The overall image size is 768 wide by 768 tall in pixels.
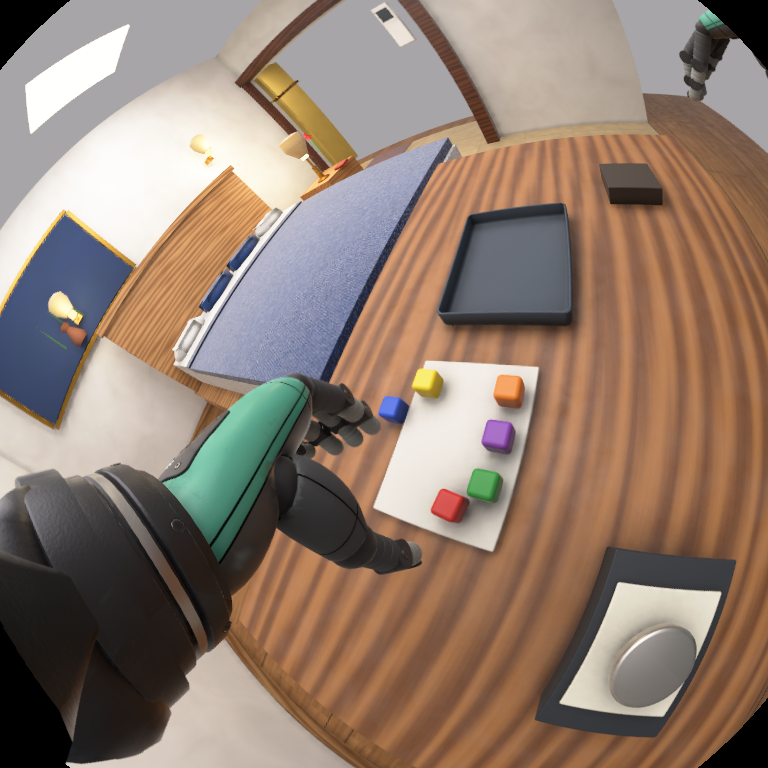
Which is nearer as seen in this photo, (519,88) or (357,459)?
(357,459)

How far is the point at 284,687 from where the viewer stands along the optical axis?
2.970 feet

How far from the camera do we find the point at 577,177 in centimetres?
39.9

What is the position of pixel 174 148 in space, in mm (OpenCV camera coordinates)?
(-2087, -2346, 1784)

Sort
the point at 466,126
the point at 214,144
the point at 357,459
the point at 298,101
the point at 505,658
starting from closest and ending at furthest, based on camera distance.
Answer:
the point at 505,658 → the point at 357,459 → the point at 214,144 → the point at 466,126 → the point at 298,101

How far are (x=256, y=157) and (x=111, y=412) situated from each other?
306.3 cm

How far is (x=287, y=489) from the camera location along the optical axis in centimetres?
8.8

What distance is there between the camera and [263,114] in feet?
7.88

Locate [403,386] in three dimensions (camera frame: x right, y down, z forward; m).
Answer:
(0.026, 0.003, 0.403)

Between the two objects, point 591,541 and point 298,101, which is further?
point 298,101

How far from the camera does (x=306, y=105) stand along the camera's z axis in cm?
362.2

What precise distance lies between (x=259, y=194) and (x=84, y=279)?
2053 mm

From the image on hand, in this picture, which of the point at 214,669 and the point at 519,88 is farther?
the point at 519,88

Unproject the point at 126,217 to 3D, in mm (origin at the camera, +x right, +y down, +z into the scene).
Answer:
(-2287, -1479, 1652)

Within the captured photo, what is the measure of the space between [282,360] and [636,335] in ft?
3.18

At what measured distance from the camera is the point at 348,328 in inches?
34.85

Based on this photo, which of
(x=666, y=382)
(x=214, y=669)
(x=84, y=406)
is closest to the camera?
(x=666, y=382)

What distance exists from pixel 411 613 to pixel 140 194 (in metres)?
3.33

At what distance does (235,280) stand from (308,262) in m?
1.02

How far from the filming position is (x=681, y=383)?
19.8 centimetres

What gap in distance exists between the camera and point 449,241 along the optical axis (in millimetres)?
501

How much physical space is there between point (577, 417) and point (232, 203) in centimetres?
309.7

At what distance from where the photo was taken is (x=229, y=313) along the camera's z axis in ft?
5.49
